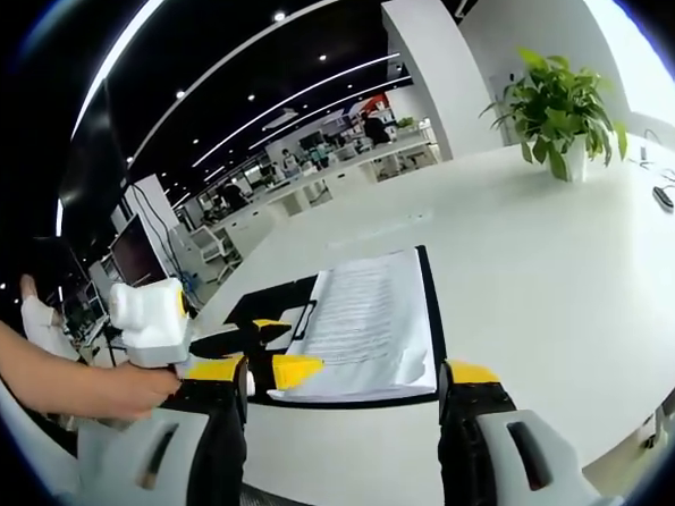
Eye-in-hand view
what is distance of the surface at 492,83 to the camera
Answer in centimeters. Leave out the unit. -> 217.2
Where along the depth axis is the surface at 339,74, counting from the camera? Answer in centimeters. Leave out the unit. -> 403.2
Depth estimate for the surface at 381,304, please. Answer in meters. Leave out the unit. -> 0.350
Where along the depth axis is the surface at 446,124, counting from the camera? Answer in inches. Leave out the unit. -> 87.7
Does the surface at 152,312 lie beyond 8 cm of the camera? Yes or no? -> Yes.
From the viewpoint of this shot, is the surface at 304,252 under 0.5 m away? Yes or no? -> No.
